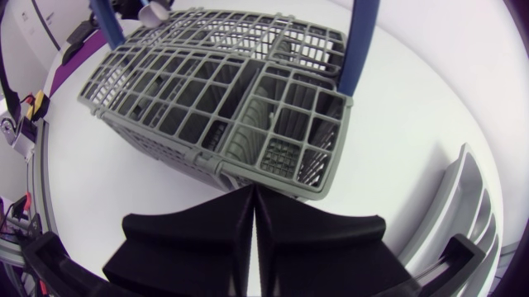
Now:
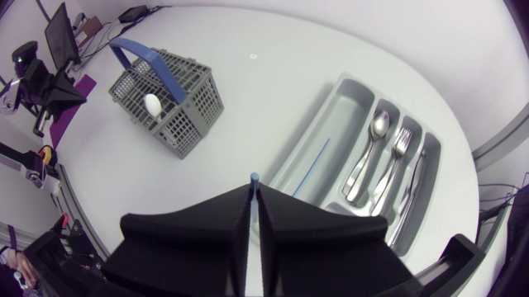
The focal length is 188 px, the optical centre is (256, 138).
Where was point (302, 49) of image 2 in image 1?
[412, 82]
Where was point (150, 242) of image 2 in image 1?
on the gripper
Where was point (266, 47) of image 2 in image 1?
[373, 61]
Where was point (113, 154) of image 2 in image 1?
[104, 141]
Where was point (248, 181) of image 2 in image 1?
hidden
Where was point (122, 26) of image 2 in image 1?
out of view
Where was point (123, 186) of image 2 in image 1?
[105, 201]
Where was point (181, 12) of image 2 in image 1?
out of view
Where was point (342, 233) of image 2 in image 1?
on the gripper
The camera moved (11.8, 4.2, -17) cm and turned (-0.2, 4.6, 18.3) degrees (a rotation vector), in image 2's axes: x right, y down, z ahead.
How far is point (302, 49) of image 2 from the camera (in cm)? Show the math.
Same point in image 1: (412, 82)
Lens distortion: too large to triangulate
Depth ≈ 46.7 cm
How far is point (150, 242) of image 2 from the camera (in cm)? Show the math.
Same point in image 1: it moves with the camera, so can't triangulate
Depth ≈ 3.9 cm
